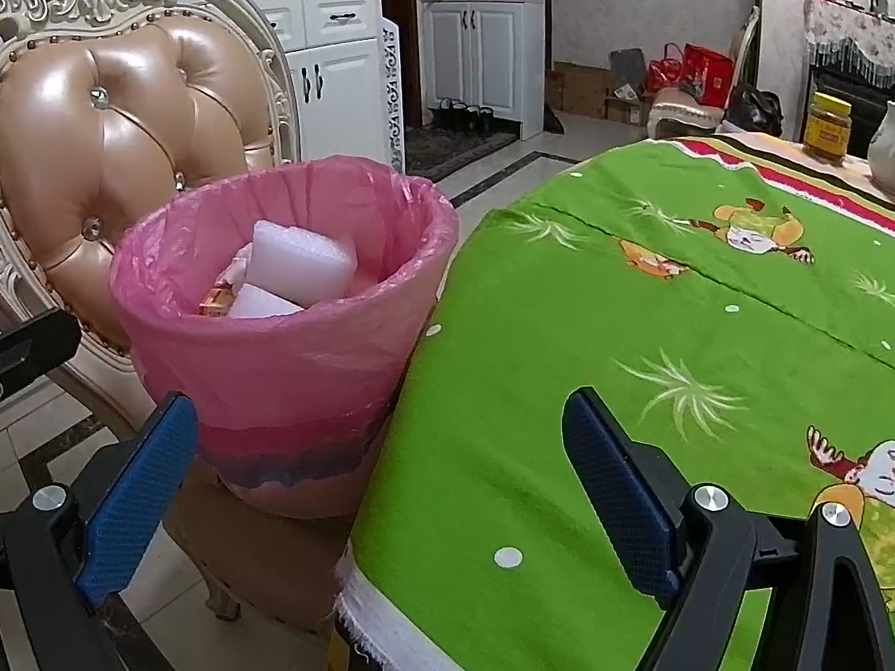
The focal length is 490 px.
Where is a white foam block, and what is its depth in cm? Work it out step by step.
Position in the image: (304, 266)
Opposite edges: (251, 250), (350, 282)
Span in the image = √((350 − 251)² + (282 − 250)²) = 104 px
True span ≈ 8.2 cm
Distance = focal length × true span / span in the image = 490 × 8.2 / 104 = 38.6 cm
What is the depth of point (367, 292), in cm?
25.1
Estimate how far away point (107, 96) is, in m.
0.430
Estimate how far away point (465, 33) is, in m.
3.073
